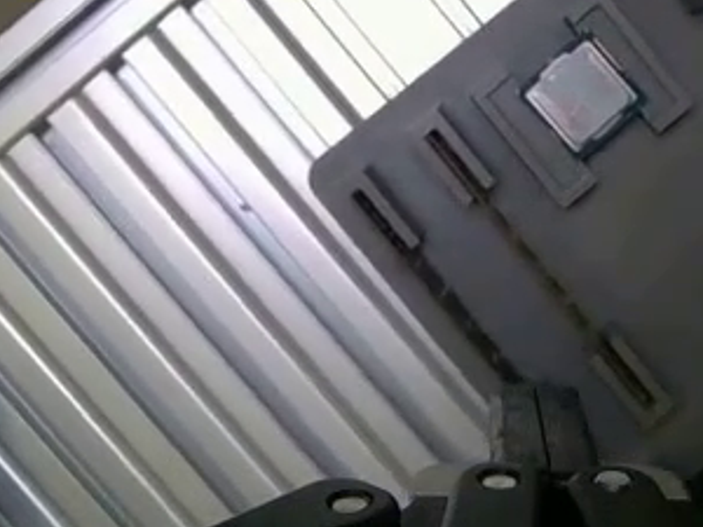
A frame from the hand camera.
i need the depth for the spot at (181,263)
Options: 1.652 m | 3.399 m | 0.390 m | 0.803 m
0.390 m
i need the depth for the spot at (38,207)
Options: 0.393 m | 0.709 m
0.393 m
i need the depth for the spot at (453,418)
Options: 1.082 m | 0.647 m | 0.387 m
0.387 m
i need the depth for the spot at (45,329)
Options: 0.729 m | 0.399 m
0.399 m
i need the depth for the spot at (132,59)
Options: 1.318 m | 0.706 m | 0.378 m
0.378 m
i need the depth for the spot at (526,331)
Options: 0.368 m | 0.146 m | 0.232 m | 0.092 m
0.368 m
